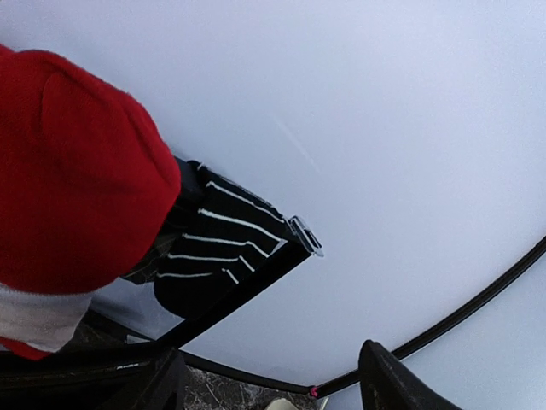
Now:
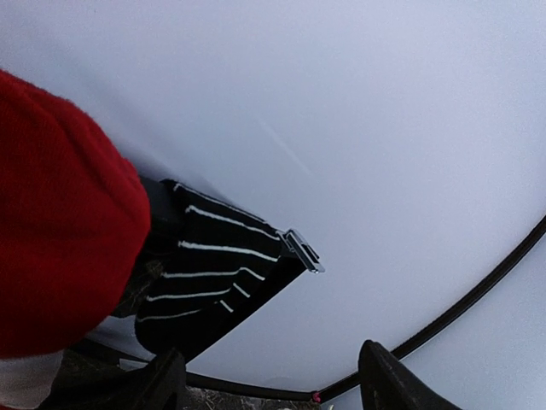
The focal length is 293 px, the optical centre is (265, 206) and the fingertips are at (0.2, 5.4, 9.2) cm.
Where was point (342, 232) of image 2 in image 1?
[344, 224]
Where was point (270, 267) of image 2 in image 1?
[273, 246]
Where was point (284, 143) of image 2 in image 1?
[293, 136]
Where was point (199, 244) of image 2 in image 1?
[215, 213]
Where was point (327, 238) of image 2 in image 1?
[329, 229]
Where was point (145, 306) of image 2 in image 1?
[165, 262]
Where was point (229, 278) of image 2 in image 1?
[237, 248]
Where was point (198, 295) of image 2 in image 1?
[210, 258]
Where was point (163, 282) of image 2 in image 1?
[182, 242]
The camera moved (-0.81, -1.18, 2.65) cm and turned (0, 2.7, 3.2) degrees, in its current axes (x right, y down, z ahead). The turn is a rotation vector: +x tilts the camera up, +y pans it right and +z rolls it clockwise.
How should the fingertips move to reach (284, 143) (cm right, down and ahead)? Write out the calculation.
Same point in image 1: (293, 136)
Lens distortion: small
Without the rotation = (293, 136) rotated by (0, -2.7, -3.2) degrees = (275, 135)
Disparity in x = 275 − 284 = -9 px, too small to triangulate
Depth ≈ 23.8 cm
Right of the camera = (x − centre x) × depth / focal length = (284 − 265) × 23.8 / 293 = 1.5 cm
Down from the camera = (y − centre y) × depth / focal length = (143 − 206) × 23.8 / 293 = -5.1 cm
Offset = (right, down, depth) − fingertips = (1.5, -5.1, 23.8) − (0.2, 5.4, 9.2) = (1.3, -10.5, 14.6) cm
Would the fingertips close on that exact spot? no
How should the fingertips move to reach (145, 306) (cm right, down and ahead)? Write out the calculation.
Same point in image 1: (165, 262)
Lens distortion: too large to triangulate
Depth ≈ 9.8 cm
Right of the camera ≈ -4.4 cm
Down from the camera ≈ 3.7 cm
Offset = (right, down, depth) − fingertips = (-4.4, 3.7, 9.8) − (0.2, 5.4, 9.2) = (-4.6, -1.7, 0.6) cm
Would the fingertips close on that exact spot? maybe
